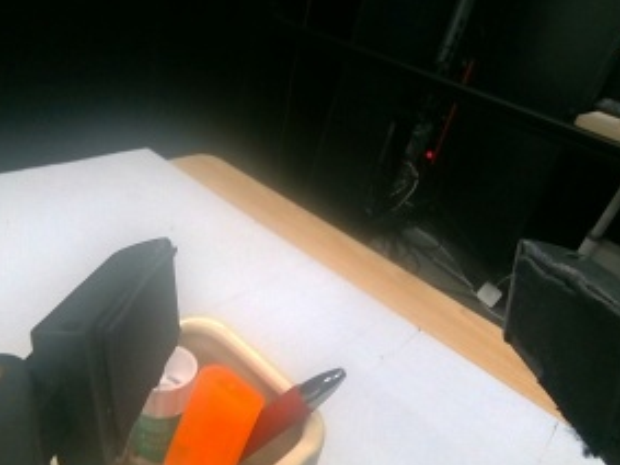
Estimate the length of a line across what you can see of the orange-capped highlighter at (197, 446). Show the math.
True size ≈ 2.4 cm
Edges: (173, 437), (237, 462)
Apparent size = sqrt((237 - 173)^2 + (462 - 437)^2) = 69 px
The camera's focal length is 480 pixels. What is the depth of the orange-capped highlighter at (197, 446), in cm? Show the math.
Distance = focal length * true size / apparent size = 480 * 2.4 / 69 = 16.7 cm
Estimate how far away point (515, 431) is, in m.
0.327
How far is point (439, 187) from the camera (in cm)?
195.4
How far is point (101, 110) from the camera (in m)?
1.046
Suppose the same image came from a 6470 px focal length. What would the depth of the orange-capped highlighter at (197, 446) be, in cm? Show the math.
Distance = focal length * true size / apparent size = 6470 * 2.4 / 69 = 225.0 cm
